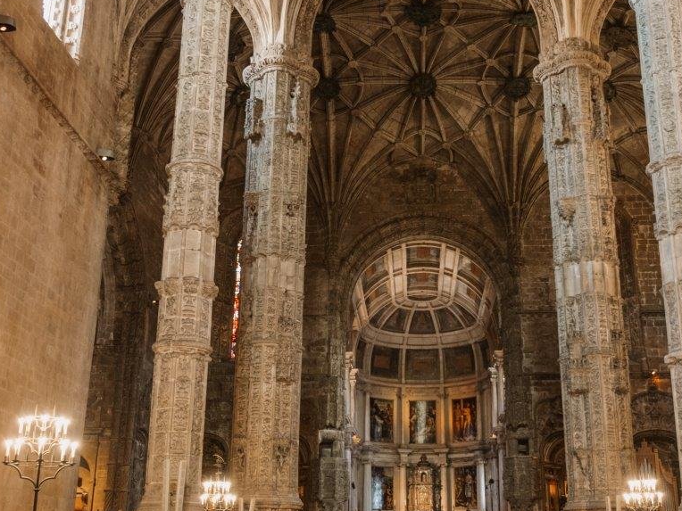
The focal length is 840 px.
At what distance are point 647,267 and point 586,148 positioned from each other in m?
15.6

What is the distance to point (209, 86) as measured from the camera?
12.9 metres

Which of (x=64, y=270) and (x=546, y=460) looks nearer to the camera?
(x=64, y=270)

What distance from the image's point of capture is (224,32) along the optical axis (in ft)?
44.1

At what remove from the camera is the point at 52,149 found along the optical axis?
17.5 m

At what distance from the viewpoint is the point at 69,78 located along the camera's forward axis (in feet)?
59.9

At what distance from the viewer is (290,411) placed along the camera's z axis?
1867 cm

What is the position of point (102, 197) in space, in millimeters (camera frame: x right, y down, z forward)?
(-5633, -1378, 20421)

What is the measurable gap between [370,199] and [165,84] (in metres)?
11.1

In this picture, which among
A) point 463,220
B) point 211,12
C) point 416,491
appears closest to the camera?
point 211,12

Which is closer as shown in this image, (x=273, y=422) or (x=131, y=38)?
(x=273, y=422)

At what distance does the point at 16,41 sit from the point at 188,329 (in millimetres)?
7142

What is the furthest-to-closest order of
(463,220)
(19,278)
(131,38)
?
(463,220) → (131,38) → (19,278)

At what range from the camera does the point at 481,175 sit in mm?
35983

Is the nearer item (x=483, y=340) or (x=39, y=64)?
(x=39, y=64)

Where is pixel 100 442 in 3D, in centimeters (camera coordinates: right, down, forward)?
(-788, 618, 2841)

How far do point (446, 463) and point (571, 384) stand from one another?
1163 inches

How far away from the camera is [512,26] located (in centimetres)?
3091

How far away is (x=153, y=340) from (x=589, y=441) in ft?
59.3

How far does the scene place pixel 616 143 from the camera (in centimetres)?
3409

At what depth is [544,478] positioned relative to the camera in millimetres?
31864

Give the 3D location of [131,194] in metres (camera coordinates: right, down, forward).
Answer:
(-7.03, -2.05, 29.02)

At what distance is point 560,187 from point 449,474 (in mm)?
30377
